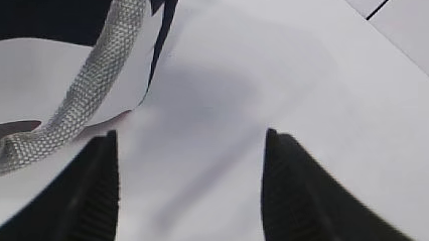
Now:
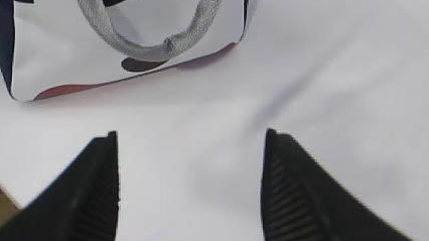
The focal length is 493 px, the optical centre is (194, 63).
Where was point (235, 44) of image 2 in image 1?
[131, 112]
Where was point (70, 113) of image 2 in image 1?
out of view
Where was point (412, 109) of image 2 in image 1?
hidden
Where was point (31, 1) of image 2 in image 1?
out of view
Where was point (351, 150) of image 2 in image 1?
out of view
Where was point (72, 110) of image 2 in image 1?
out of view
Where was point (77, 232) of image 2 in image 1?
on the gripper
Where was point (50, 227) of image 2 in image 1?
on the gripper
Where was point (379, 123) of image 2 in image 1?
out of view
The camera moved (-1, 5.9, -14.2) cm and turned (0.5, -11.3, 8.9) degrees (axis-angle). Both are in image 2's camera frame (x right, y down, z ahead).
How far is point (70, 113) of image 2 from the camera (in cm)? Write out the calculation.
In image 1: out of view, so can't triangulate
Depth ≈ 45.4 cm
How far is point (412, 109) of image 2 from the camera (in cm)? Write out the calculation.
In image 1: hidden, so can't triangulate
Depth ≈ 49.6 cm
